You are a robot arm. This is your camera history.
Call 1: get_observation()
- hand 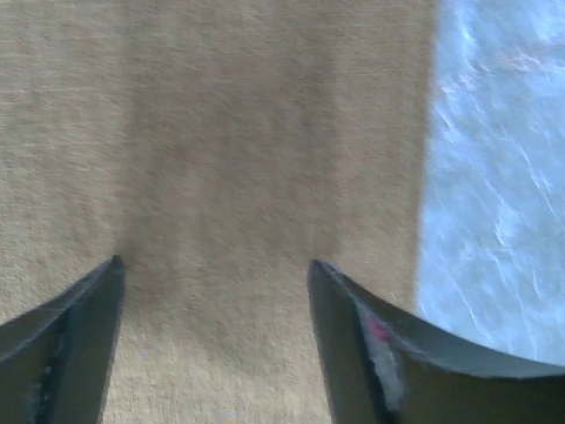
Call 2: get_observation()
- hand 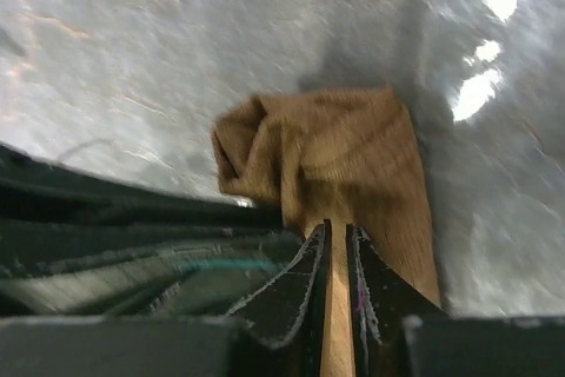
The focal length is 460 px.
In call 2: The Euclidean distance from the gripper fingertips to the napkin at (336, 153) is 3 centimetres.
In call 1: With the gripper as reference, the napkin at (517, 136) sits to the right.
